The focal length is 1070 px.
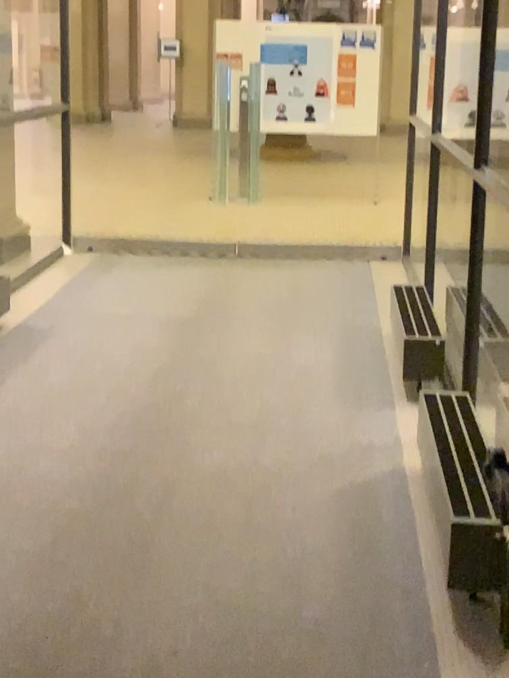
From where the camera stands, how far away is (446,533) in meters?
3.33

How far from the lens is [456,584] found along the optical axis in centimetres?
323

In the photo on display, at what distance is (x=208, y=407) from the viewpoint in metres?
4.87

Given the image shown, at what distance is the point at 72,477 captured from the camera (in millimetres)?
4128

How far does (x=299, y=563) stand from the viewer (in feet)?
11.5

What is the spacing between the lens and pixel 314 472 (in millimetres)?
4227
